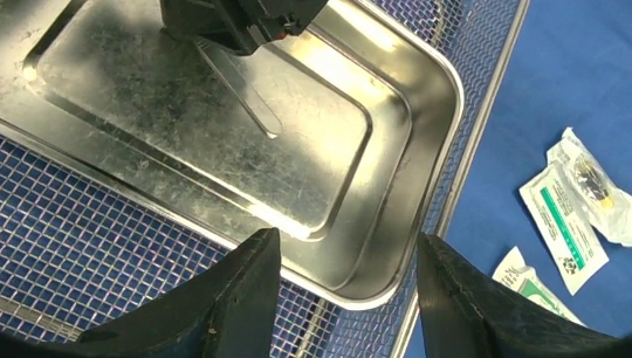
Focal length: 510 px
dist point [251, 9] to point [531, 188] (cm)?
26.7 centimetres.

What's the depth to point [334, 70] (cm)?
31.4 centimetres.

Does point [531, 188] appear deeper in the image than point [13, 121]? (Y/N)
Y.

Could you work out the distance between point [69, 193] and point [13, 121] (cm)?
4.0 centimetres.

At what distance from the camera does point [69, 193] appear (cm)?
24.6 centimetres.

